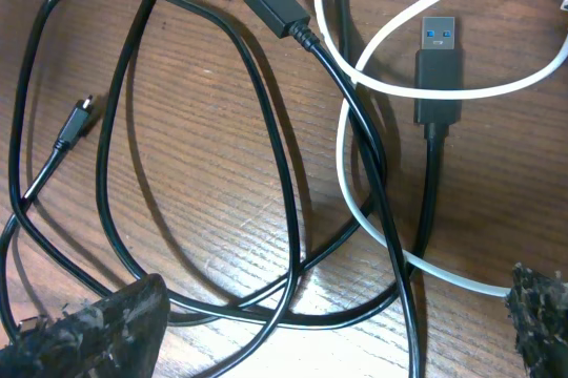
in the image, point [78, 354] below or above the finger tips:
below
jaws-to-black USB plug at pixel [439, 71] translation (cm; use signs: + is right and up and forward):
3.9, 5.8, 6.2
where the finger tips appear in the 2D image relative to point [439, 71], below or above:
below
